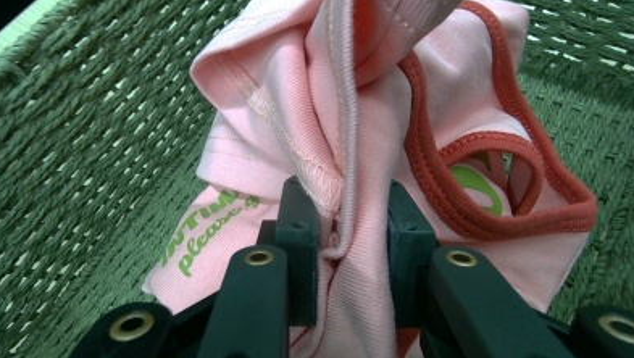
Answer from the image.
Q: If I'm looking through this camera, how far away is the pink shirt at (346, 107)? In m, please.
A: 0.083 meters
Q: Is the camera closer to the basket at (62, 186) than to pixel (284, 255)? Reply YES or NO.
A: NO
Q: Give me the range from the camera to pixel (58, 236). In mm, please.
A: 192 millimeters
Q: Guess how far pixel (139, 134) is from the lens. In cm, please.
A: 20.6 centimeters
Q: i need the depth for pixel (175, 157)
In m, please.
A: 0.241 meters
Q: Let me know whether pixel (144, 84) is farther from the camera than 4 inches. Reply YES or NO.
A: YES
